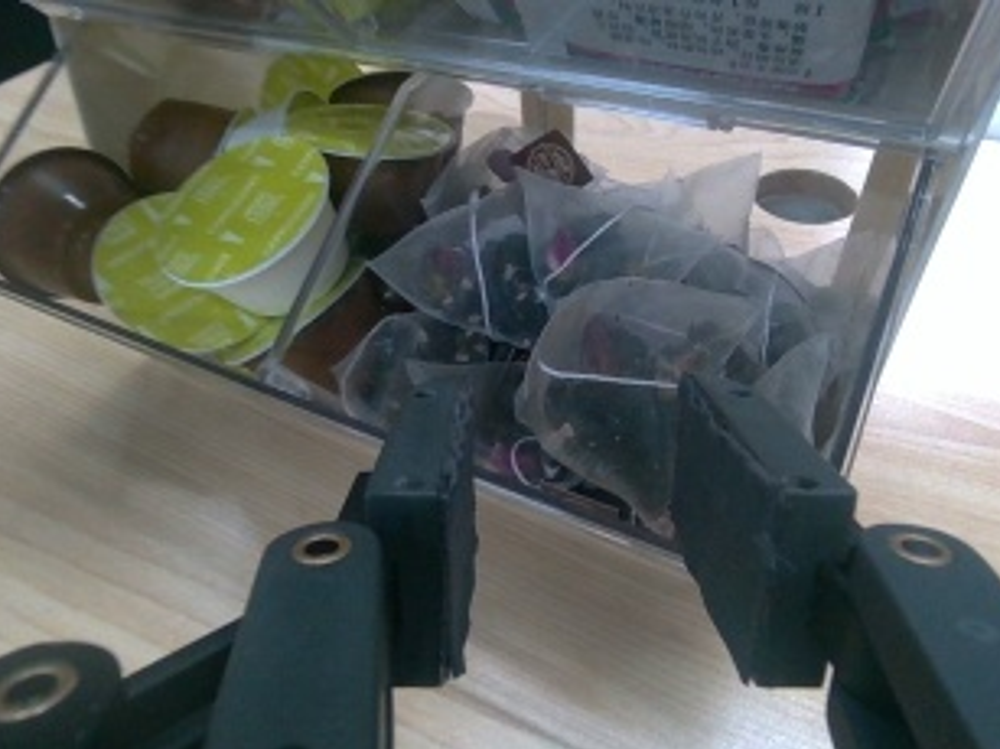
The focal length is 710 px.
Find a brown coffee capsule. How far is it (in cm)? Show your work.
Position in the image: (180, 131)
Edges: (135, 174), (213, 104)
Size in pixels = √((213 - 135)² + (174 - 104)²) = 105 px
Real size ≈ 3.6 cm
Depth = focal length · real size / size in pixels = 710 · 3.6 / 105 = 24.3 cm
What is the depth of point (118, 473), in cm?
25.3
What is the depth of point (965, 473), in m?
0.231
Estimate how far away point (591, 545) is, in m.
0.222
